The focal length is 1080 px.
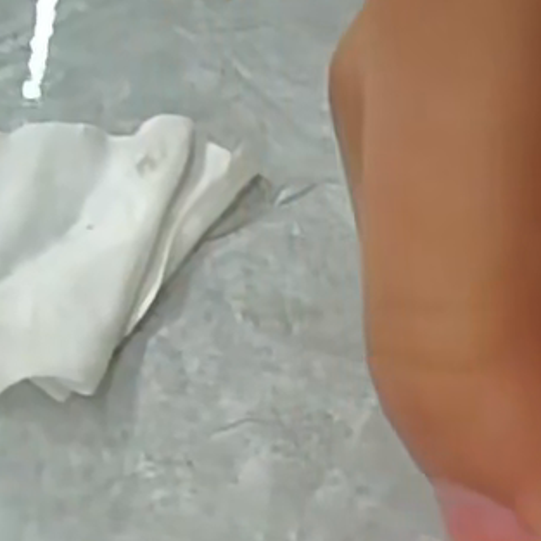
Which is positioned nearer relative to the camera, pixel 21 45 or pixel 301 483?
pixel 301 483

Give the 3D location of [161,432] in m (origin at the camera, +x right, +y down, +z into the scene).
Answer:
(-0.017, 0.026, 0.172)

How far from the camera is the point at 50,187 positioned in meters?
0.198

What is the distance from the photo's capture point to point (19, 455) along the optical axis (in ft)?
0.548

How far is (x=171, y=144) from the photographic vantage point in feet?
0.670

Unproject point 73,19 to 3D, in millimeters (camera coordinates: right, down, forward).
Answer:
(-43, -54, 233)

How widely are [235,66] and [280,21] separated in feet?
0.062

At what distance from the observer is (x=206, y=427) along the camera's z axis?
0.173m

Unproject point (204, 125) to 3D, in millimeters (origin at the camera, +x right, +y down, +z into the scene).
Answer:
(-13, -29, 217)

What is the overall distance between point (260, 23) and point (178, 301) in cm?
7.9

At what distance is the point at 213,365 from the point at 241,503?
1.01 inches

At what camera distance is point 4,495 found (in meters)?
0.162

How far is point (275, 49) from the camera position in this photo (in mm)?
235

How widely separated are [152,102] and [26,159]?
31mm

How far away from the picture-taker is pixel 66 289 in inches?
7.10

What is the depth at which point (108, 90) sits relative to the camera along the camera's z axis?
22.2 centimetres

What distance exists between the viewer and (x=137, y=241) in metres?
0.189

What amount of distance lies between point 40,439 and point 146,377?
0.020m

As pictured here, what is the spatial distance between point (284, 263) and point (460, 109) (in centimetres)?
12.4
